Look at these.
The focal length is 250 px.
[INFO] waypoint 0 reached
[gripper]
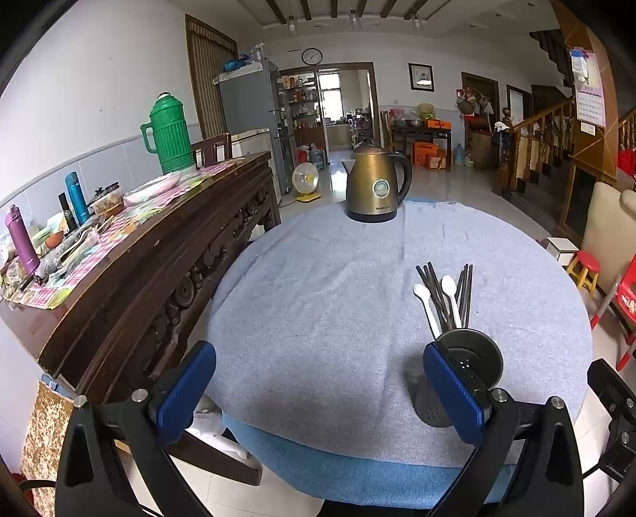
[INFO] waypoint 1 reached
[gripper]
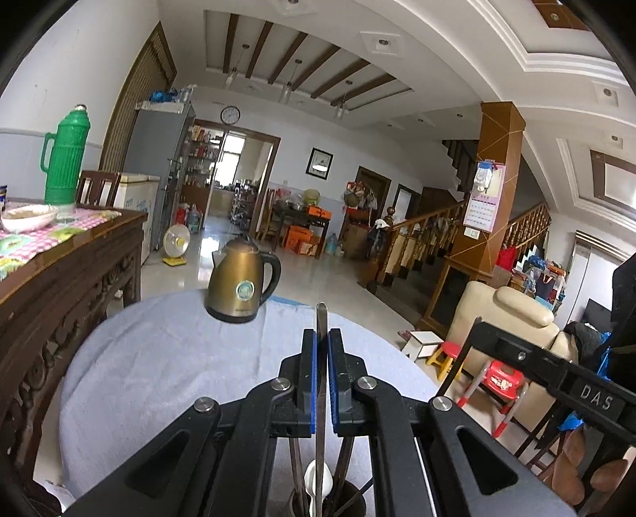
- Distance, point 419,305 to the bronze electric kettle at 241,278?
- Roughly 2551 mm in a straight line.
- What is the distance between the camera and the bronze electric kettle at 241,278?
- The camera is 599 mm from the bronze electric kettle at 241,278.
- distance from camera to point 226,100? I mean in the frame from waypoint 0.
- It's roughly 2215 mm from the lens.
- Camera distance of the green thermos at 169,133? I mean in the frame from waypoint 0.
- It's roughly 595 mm from the lens.
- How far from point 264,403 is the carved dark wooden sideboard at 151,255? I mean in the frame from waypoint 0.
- They're about 266 mm apart.
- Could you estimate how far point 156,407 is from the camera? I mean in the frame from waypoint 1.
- Somewhere near 289 mm.
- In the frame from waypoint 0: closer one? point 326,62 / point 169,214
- The closer one is point 169,214.
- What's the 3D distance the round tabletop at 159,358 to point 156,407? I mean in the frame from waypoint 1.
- That's roughly 129 mm.
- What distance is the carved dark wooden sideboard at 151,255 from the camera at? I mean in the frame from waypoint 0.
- Estimated at 303 mm.
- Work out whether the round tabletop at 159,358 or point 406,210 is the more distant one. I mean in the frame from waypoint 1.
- Point 406,210 is more distant.
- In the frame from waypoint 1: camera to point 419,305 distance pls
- Around 2701 mm.
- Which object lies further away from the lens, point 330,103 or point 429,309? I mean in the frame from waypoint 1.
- Point 330,103, by depth.
